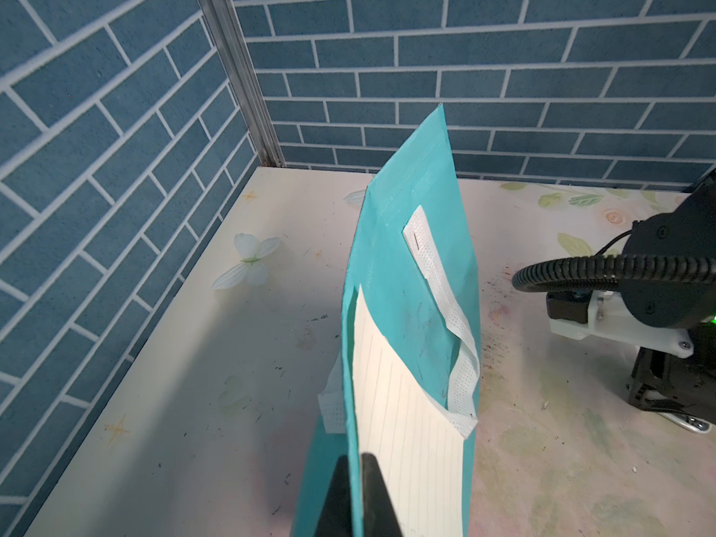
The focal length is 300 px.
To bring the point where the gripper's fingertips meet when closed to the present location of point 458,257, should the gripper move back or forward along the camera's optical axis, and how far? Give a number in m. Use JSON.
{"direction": "forward", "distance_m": 0.147}

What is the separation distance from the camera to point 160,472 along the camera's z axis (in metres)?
0.299

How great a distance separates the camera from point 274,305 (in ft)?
1.306

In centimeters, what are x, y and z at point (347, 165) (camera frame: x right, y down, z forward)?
(-2.0, -18.7, 60.4)

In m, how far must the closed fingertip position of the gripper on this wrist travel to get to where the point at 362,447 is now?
0.006

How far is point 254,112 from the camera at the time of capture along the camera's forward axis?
0.549 metres

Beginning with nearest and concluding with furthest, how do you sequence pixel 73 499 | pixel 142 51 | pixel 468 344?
pixel 468 344
pixel 73 499
pixel 142 51

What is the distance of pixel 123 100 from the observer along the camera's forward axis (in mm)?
357

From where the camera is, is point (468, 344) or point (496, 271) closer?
point (468, 344)

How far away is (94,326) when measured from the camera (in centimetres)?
34.5

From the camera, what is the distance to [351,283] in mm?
108

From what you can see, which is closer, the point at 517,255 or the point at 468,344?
the point at 468,344

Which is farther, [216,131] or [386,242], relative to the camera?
[216,131]

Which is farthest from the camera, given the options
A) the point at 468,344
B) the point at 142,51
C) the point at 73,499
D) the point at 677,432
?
the point at 142,51

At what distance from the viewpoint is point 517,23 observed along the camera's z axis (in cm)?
39.4

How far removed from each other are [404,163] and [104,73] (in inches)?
14.68

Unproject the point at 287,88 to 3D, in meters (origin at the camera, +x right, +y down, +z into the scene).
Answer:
(-0.118, -0.277, 0.517)

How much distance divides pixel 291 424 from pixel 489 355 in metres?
0.227

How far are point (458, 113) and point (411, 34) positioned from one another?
0.124 metres

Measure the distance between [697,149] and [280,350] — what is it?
0.647m

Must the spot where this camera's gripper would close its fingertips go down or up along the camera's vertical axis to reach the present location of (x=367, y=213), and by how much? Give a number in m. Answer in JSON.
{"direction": "up", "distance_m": 0.079}

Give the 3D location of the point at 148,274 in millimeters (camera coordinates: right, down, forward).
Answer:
(-283, 9, 405)

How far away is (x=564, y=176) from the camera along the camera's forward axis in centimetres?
52.2

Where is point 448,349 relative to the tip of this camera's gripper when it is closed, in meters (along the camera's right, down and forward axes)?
(0.067, 0.000, 0.126)

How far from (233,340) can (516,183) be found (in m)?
0.472

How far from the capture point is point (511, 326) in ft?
1.133

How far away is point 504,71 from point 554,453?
44.5 cm
